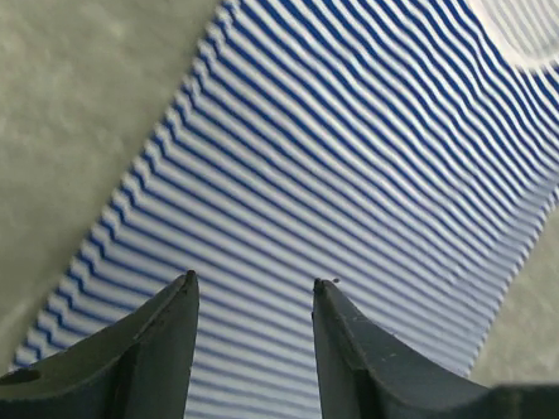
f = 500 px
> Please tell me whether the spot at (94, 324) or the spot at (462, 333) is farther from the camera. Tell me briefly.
It's the spot at (462, 333).
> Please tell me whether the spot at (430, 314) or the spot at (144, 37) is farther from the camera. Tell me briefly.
It's the spot at (430, 314).
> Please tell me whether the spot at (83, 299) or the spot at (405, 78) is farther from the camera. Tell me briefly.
It's the spot at (405, 78).
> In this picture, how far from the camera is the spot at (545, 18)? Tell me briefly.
It's roughly 422 mm from the lens.
